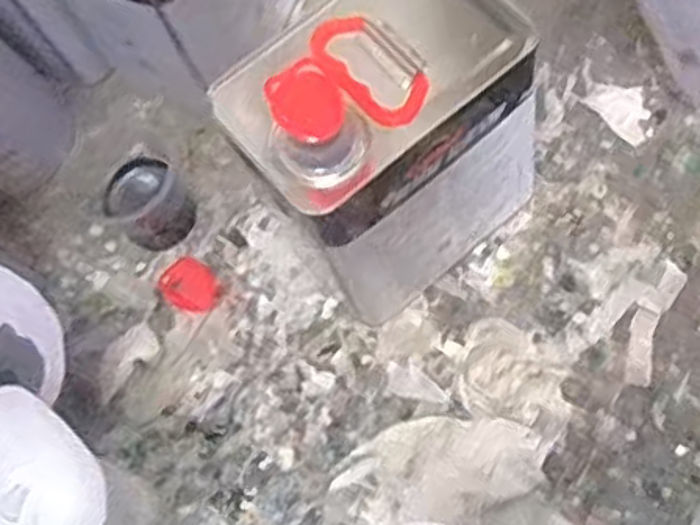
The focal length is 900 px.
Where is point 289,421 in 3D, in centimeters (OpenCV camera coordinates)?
(-4.0, 11.0, 62.4)

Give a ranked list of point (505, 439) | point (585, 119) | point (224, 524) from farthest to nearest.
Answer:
point (585, 119) > point (224, 524) > point (505, 439)

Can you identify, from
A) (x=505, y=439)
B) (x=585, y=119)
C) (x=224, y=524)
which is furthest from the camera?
(x=585, y=119)

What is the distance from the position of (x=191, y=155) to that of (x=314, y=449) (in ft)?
0.82

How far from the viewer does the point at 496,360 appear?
57.0cm

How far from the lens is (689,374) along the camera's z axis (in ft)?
1.94

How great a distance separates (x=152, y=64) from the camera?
68.9 centimetres

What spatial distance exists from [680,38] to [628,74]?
0.10 meters

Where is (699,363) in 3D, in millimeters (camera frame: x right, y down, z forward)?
(240, 70, 592)

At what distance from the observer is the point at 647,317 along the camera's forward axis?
0.60m

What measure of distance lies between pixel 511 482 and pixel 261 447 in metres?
0.18

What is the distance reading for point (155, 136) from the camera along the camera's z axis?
2.385 ft

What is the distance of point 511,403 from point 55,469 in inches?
10.44

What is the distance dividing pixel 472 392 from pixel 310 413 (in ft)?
0.40

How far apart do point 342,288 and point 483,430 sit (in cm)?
16.4

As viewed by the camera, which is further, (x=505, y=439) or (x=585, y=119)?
(x=585, y=119)

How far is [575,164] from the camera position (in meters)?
0.66

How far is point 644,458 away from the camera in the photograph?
57.8 centimetres

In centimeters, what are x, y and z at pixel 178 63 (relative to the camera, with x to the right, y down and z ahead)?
(-12.0, -14.2, 66.7)

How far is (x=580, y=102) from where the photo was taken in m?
0.67

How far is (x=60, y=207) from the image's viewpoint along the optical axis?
0.71 m

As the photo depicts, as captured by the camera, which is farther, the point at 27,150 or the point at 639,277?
the point at 27,150

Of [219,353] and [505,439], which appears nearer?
[505,439]
